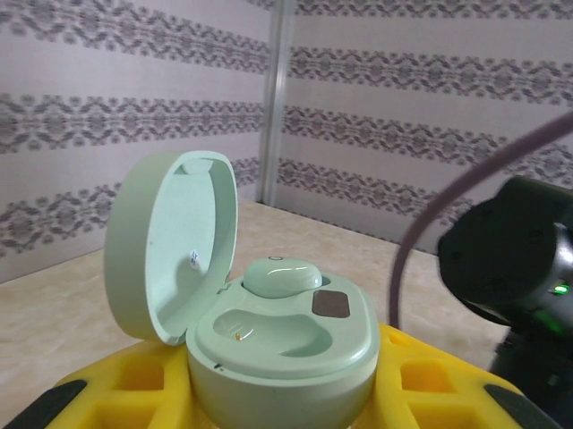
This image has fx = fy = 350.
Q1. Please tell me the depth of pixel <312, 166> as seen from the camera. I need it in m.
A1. ~0.883 m.

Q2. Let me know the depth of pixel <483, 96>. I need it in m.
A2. ~0.663 m.

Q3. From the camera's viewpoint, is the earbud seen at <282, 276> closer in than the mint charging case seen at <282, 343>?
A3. No.

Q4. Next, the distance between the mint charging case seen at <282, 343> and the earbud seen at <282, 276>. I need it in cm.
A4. ~2.3 cm.

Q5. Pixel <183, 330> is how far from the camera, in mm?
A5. ~74 mm.

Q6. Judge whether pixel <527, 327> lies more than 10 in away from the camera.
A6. No.

